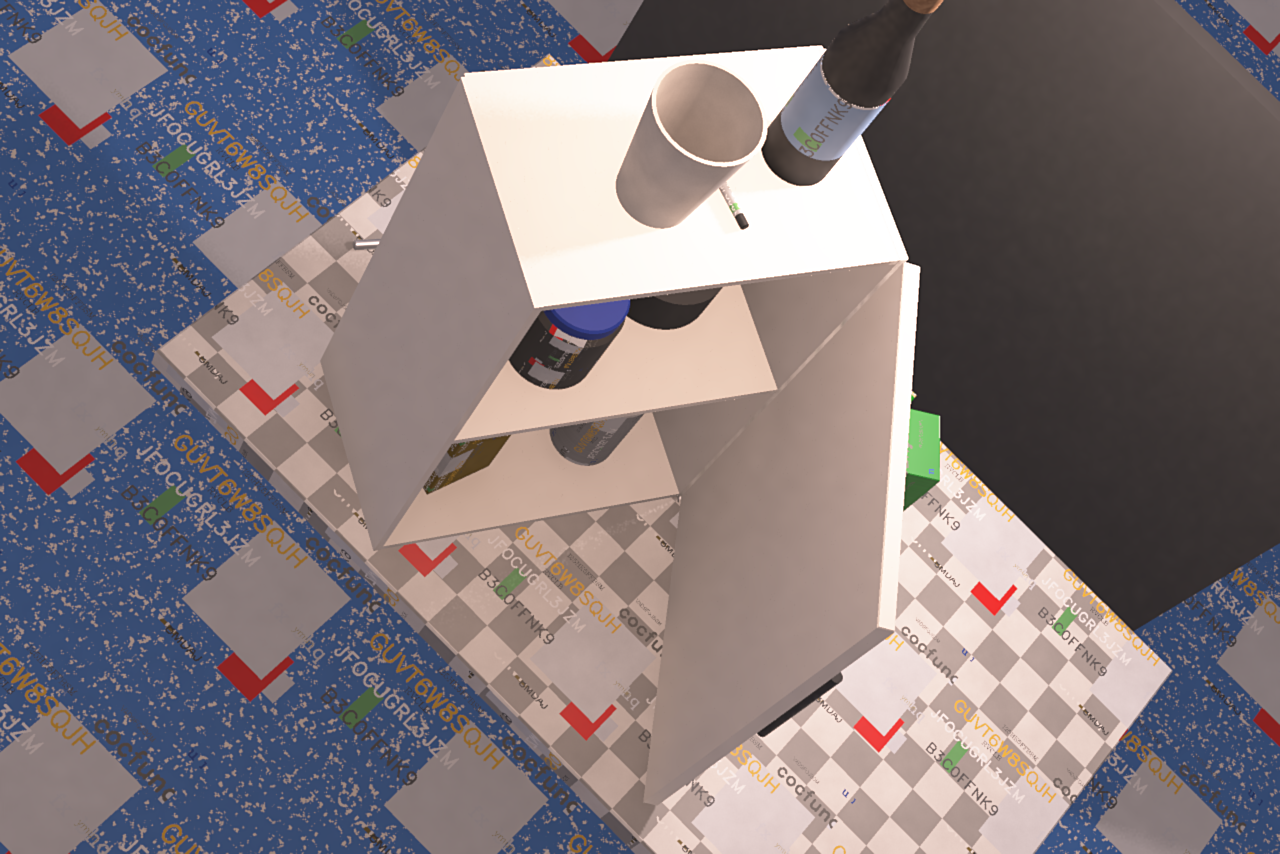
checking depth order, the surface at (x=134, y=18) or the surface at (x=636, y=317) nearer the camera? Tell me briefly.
Looks like the surface at (x=636, y=317).
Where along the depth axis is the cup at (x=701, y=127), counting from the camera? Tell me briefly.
Roughly 1.57 meters.
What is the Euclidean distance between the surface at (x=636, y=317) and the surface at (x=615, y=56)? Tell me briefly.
About 0.80 meters apart.
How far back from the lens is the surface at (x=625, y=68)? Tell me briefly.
Somewhere near 1.64 meters.
